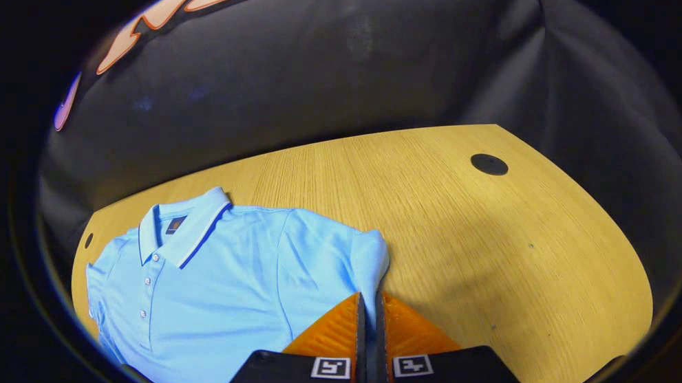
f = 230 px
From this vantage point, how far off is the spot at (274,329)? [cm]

The camera is 12.8 cm from the spot at (274,329).

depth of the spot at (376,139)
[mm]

321 mm, roughly.

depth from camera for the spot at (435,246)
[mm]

160 mm from the camera.

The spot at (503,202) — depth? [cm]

Maybe 18.3 cm.

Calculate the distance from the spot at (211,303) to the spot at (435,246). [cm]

My estimate is 20.5 cm.

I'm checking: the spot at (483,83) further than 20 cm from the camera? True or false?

True

